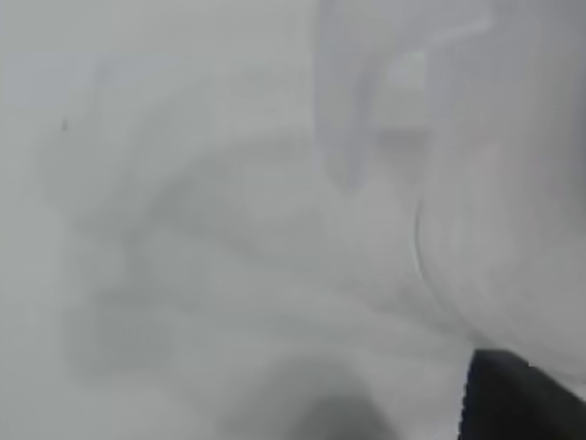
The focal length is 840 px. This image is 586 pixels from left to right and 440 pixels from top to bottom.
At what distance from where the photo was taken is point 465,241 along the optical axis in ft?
0.582

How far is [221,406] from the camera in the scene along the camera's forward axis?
0.521ft

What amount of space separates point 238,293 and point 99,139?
5.7cm

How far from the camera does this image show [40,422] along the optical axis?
6.25 inches

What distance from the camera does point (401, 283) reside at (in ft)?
0.564

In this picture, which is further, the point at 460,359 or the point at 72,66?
the point at 72,66

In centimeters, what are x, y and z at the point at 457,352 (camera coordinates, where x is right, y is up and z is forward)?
(3.1, -2.5, 16.3)

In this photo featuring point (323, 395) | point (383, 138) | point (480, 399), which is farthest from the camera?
point (383, 138)

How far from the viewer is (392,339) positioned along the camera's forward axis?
0.540 ft

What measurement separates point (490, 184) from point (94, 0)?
12.1 cm

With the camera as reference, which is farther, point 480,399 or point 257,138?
point 257,138

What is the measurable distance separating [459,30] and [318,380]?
3.98 inches

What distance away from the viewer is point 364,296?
17.0 cm

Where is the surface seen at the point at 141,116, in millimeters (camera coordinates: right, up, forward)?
(-37, 25, 205)

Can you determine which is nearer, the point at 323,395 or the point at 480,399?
the point at 480,399

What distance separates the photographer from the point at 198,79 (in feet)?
0.692

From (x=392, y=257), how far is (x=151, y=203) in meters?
0.055

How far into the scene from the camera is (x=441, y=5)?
220mm

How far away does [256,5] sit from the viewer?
0.742ft

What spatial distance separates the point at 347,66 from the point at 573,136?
55 mm

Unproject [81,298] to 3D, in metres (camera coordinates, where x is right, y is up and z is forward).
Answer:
(-0.044, -0.017, 0.175)

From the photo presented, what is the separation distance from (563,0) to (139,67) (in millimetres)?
108

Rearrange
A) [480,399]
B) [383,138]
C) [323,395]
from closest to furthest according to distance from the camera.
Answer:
[480,399] → [323,395] → [383,138]
